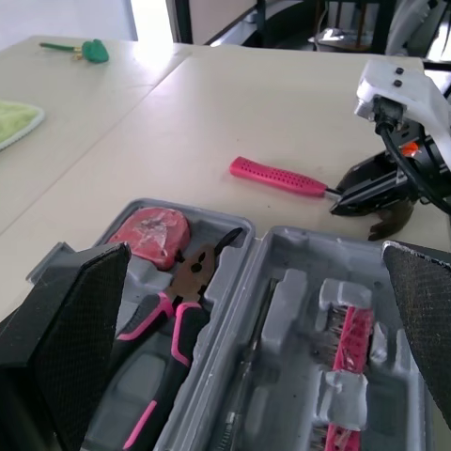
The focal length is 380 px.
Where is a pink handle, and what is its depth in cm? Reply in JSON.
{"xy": [292, 182], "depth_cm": 36.6}
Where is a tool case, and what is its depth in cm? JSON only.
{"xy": [299, 394], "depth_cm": 22.0}
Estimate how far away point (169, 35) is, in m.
1.228
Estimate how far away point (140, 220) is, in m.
0.318
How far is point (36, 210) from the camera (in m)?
0.368
